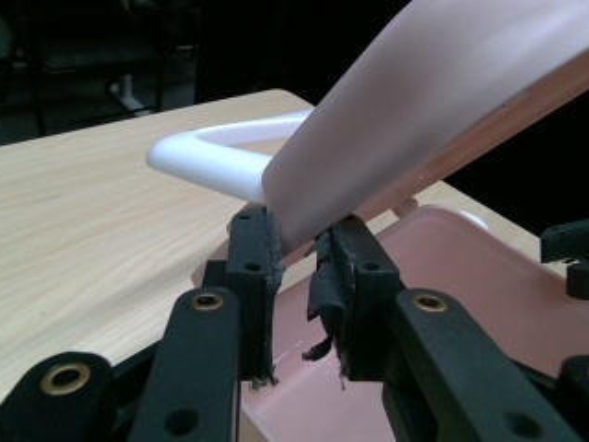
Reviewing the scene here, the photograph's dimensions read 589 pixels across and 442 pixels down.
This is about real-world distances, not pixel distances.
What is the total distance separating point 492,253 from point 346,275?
9.29 inches

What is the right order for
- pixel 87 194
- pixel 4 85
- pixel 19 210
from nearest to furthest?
pixel 19 210 → pixel 87 194 → pixel 4 85

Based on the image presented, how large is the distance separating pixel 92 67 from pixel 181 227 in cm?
100.3

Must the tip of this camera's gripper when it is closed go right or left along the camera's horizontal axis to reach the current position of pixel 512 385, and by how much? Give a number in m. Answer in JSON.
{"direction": "right", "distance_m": 0.029}

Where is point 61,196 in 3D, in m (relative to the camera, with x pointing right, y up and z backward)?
(-0.238, 0.026, -0.389)

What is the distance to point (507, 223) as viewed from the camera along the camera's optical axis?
0.544 meters

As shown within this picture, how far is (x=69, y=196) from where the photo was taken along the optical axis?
39.1 centimetres

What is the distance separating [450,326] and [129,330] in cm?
28.5

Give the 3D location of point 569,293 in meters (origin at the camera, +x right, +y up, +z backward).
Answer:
(0.158, -0.042, -0.243)

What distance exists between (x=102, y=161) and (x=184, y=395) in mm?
461

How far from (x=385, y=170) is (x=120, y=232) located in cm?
34.2

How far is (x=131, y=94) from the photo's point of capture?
1801 mm

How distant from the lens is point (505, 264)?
282mm

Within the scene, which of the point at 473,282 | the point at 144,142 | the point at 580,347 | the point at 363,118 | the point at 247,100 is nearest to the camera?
the point at 363,118

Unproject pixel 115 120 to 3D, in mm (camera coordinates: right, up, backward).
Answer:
(-767, 429, -1643)

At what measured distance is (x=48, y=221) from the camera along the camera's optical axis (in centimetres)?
35.9

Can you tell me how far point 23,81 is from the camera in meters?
1.699

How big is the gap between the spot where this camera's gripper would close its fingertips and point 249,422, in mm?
80

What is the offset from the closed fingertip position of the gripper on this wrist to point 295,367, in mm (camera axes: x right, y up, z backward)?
(1, -104, -192)

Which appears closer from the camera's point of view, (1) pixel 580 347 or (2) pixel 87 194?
(1) pixel 580 347

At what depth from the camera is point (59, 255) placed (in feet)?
1.096

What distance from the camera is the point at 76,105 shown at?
167.1cm

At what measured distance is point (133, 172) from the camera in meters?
0.448

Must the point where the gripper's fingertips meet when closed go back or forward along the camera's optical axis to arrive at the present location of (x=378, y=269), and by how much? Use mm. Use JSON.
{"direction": "back", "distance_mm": 33}

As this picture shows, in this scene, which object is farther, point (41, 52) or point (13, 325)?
point (41, 52)

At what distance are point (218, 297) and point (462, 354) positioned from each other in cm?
4.0

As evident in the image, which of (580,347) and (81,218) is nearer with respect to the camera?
(580,347)
